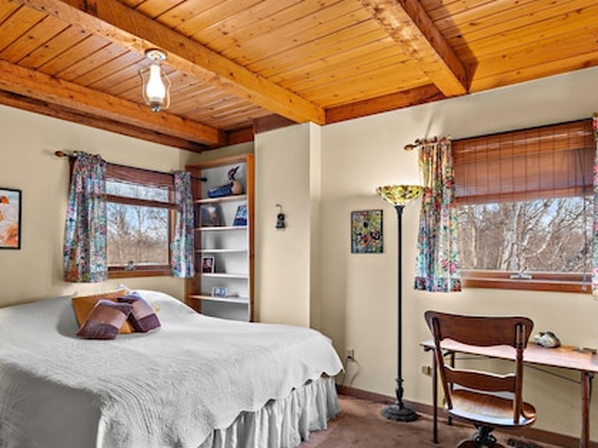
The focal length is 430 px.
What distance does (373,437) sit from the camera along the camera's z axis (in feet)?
10.1

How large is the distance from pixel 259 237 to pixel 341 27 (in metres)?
2.20

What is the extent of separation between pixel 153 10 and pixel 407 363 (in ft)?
10.6

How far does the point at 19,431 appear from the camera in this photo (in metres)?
1.97

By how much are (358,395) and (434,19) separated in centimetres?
307

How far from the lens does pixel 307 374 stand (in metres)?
3.06

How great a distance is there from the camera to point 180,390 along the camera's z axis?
2.15 m

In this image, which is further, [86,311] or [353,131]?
[353,131]

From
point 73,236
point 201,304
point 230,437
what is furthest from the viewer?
point 201,304

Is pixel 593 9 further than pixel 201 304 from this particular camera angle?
No

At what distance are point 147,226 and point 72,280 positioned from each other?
1.09 m

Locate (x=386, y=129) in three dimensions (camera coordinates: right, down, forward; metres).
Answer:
(0.76, -0.84, 4.00)

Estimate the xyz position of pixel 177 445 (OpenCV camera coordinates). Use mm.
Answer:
(-607, 1109, 2042)

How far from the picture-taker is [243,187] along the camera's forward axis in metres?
4.79

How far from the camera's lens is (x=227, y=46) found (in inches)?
119

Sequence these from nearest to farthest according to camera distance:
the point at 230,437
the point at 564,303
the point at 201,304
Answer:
the point at 230,437 < the point at 564,303 < the point at 201,304

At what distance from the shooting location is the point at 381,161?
401 centimetres

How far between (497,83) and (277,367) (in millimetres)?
2680

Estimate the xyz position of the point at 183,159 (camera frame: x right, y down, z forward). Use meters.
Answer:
(-1.38, -0.76, 5.04)

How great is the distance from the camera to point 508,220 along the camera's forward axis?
11.3 feet

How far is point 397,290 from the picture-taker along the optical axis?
3.79 metres

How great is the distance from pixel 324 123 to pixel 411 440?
9.50 feet

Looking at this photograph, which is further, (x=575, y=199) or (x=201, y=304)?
(x=201, y=304)
